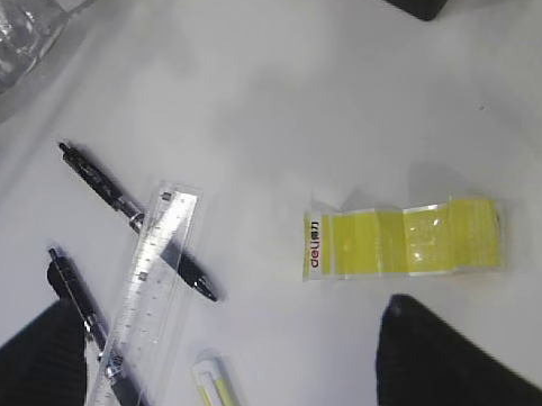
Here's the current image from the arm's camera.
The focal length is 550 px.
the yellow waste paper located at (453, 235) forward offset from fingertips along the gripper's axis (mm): 148
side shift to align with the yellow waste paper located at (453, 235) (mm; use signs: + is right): 119
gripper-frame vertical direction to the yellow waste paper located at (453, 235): down
